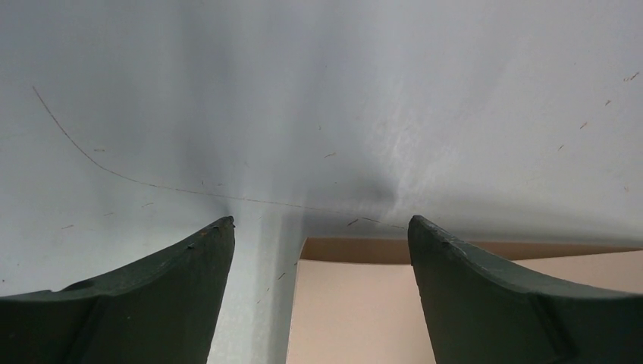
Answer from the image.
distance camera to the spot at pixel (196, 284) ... 0.104 m
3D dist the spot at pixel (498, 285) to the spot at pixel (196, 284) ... 0.086 m
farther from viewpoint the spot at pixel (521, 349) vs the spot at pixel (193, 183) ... the spot at pixel (193, 183)
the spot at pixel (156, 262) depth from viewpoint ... 0.090 m
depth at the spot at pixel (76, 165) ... 0.131 m
